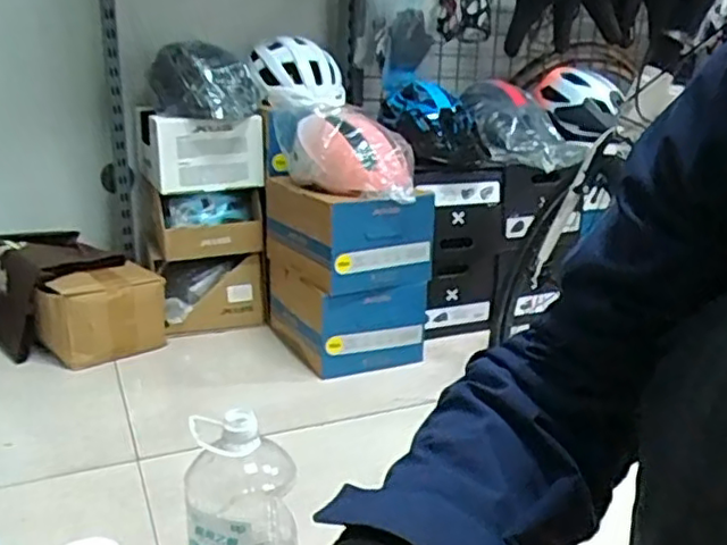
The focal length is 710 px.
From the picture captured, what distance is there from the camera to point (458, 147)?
4.917 feet

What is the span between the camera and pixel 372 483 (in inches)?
44.44

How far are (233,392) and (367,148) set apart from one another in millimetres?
526

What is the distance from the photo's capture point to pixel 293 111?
1.437m

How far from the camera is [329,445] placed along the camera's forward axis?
3.870 ft

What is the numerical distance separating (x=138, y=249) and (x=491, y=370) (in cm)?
139.7

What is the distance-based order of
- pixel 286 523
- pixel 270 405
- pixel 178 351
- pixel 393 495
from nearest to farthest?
pixel 393 495
pixel 286 523
pixel 270 405
pixel 178 351

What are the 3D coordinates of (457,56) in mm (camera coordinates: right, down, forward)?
(220, -508, 1661)

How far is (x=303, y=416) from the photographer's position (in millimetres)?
1308

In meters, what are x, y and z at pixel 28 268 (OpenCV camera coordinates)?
(-0.666, -0.008, 1.408)

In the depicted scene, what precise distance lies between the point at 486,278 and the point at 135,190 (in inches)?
31.53

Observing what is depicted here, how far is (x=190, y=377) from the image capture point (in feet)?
4.613

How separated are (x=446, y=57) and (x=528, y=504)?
1.443m

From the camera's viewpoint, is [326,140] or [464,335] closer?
[326,140]

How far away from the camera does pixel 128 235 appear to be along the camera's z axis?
1630 millimetres

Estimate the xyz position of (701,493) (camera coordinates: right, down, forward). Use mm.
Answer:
(146, 96, 307)

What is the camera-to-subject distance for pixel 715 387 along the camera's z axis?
290 millimetres

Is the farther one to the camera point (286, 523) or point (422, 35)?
point (422, 35)

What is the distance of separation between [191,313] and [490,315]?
66.3cm

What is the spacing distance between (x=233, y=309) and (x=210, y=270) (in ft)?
0.338

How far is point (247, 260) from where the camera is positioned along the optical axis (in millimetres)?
1581

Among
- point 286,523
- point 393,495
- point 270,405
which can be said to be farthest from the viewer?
point 270,405

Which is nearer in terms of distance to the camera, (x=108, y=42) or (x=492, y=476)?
(x=492, y=476)
